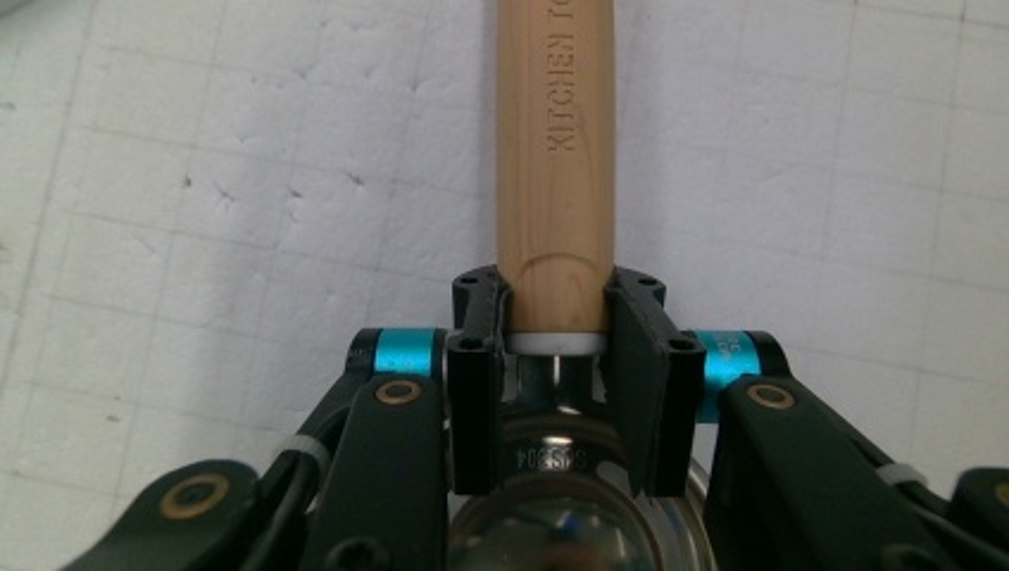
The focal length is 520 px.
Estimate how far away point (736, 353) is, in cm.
7.2
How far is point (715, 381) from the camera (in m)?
0.07
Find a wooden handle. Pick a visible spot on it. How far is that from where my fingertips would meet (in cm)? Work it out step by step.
Where the fingertips would meet: at (548, 319), depth ≈ 11.4 cm
Wooden handle: at (555, 32), depth ≈ 8.6 cm
Ahead = object depth - fingertip depth = 8.6 - 11.4 = -2.8 cm
Right of the fingertips ≈ -0.1 cm
Down from the fingertips ≈ -5.0 cm
Straight-line distance = sqrt(ahead^2 + right^2 + down^2) = sqrt((-2.8)^2 + (-0.1)^2 + (-5.0)^2) = 5.7 cm
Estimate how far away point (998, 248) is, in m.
0.11
